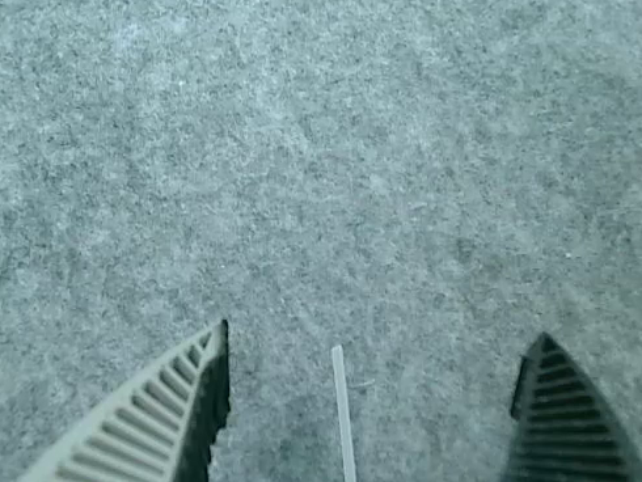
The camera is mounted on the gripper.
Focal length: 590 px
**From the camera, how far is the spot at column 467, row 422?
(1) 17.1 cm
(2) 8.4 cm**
1

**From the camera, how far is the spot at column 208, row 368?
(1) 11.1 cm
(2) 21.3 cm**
1

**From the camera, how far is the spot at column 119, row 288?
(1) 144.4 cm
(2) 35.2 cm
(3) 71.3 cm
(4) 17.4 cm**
4

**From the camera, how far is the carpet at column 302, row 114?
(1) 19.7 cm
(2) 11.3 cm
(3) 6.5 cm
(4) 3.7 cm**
1

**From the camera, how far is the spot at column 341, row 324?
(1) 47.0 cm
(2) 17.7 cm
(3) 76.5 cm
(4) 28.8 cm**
2

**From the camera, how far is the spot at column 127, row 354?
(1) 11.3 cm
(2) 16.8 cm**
2

